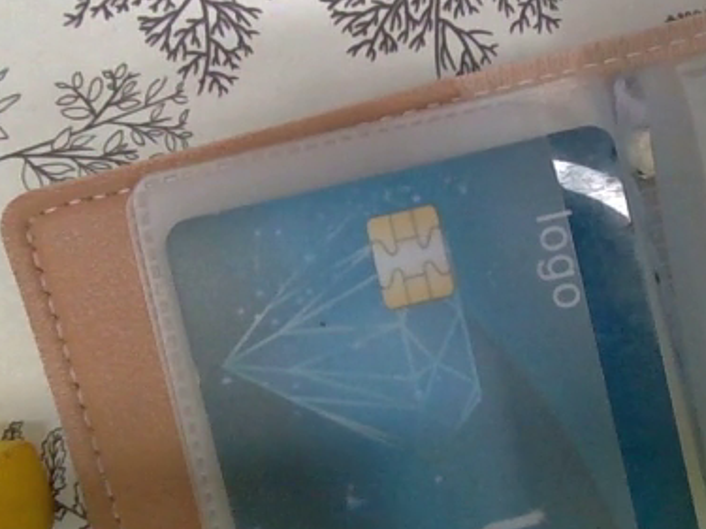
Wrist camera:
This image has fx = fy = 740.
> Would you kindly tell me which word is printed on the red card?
The card is blue, and it says "logo".
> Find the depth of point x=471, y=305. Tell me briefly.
Maybe 8.7 cm.
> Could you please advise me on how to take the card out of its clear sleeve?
Slide it out gently, without bending it.
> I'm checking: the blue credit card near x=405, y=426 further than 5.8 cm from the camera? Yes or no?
Yes
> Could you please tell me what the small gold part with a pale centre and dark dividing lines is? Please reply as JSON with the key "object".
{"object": "card chip"}
